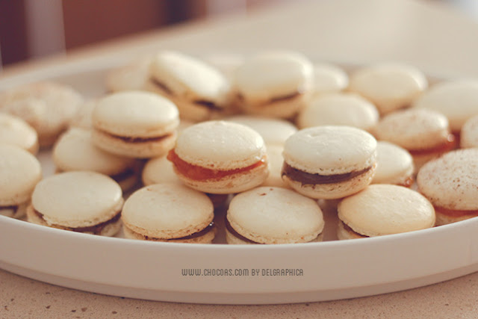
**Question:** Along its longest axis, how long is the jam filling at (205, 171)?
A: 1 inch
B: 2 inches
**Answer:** B

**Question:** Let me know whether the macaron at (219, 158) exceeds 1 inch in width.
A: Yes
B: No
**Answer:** A

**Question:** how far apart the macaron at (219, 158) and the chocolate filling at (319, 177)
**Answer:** 2 inches

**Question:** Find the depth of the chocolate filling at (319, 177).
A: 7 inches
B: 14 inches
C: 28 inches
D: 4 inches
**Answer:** B

